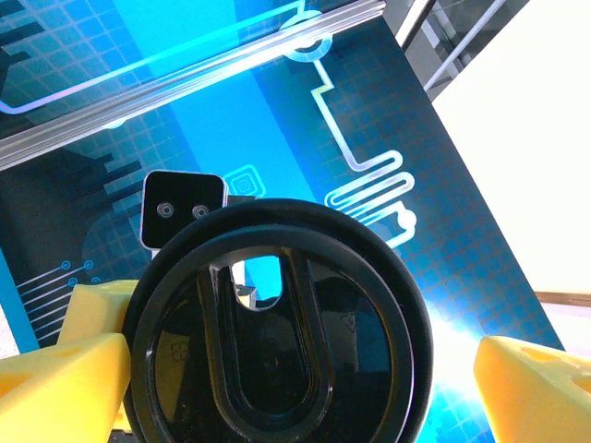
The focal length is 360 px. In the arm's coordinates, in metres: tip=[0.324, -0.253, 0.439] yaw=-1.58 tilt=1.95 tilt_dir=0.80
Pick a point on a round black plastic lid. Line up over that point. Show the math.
Round black plastic lid: pixel (277, 323)
Spot straight below the gripper: (300, 352)
Gap right in the picture ≈ -0.009 m
Gap up in the picture ≈ -0.002 m
Picture right, in the arm's axes = (cos(yaw), sin(yaw)) = (cos(-1.58), sin(-1.58)) = (-0.009, -1.000)
Picture up, in the arm's axes = (-sin(yaw), cos(yaw)) = (1.000, -0.009)
Move = gap right × picture right + gap up × picture up = -0.009 × (-0.009, -1.000) + (-0.002) × (1.000, -0.009) = (-0.002, 0.009) m
New position = tip + move = (0.324, -0.253) + (-0.002, 0.009) = (0.322, -0.244) m
Distance to move = √((-0.002)² + 0.009²) = 0.009 m
Already lined up (within 0.02 m)? 0.009 < 0.02, so yes
